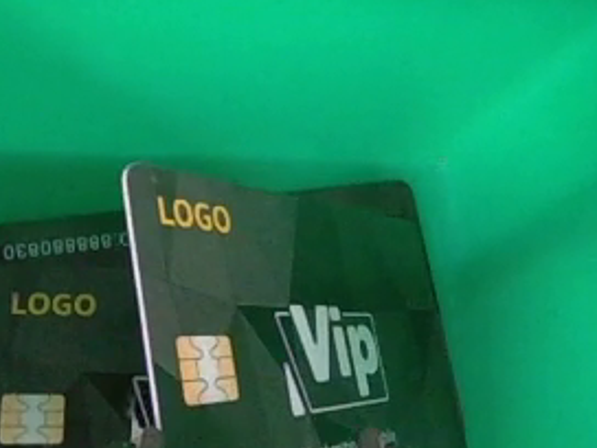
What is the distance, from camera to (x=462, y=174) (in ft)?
0.555

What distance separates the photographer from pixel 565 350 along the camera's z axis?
0.449 ft

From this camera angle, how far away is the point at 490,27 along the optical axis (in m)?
0.124

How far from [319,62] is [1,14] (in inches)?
1.88

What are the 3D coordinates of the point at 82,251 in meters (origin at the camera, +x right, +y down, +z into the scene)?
(-0.041, 0.005, 0.160)

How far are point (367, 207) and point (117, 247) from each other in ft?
0.161

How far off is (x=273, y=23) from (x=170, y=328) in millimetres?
46

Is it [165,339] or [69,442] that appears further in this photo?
[69,442]

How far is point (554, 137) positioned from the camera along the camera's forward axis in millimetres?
139

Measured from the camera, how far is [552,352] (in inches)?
5.53

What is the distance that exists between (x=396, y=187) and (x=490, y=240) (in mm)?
25

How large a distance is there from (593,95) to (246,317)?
63 millimetres

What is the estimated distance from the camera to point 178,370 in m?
0.124

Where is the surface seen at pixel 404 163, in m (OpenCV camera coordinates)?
(0.021, -0.012, 0.175)

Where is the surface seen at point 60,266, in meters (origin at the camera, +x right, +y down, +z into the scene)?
(-0.044, 0.008, 0.159)

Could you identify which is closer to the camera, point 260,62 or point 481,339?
point 260,62

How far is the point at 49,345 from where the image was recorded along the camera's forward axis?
154 mm

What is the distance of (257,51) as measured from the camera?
129 millimetres

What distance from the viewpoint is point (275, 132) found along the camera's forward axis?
15.8cm

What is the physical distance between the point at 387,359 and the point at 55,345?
6.0cm
